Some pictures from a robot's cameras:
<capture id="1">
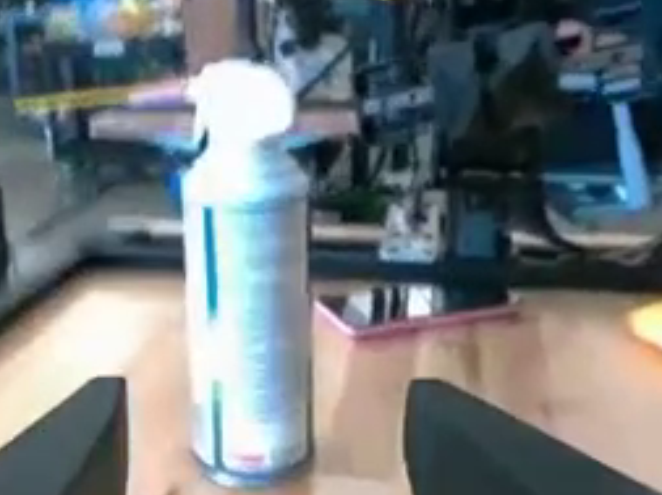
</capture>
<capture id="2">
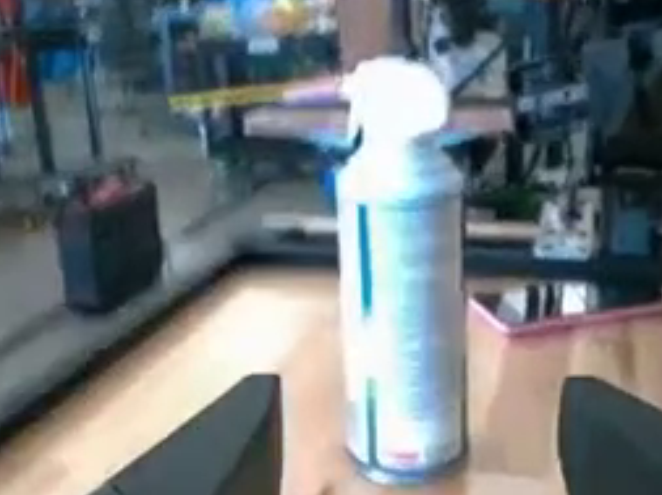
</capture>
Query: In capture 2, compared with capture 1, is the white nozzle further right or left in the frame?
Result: Right
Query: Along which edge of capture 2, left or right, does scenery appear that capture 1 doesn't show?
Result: Left
